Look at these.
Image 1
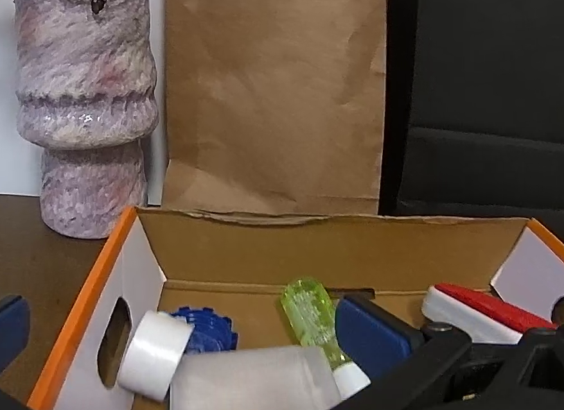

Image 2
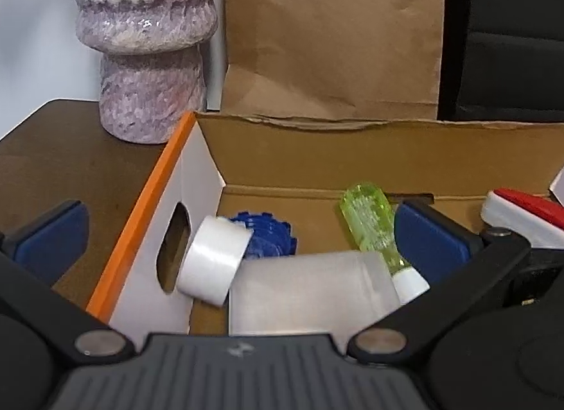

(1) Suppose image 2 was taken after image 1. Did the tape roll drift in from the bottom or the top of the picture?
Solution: the bottom
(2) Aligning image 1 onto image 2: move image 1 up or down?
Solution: up
